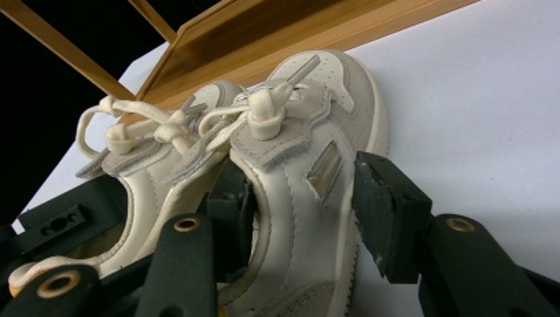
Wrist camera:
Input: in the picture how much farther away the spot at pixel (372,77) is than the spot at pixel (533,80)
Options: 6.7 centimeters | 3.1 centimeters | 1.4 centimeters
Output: 3.1 centimeters
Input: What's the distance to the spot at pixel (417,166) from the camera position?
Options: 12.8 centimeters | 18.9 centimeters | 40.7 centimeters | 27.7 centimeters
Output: 12.8 centimeters
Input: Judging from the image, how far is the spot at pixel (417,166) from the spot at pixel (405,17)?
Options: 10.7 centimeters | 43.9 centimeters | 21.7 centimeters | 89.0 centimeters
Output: 10.7 centimeters
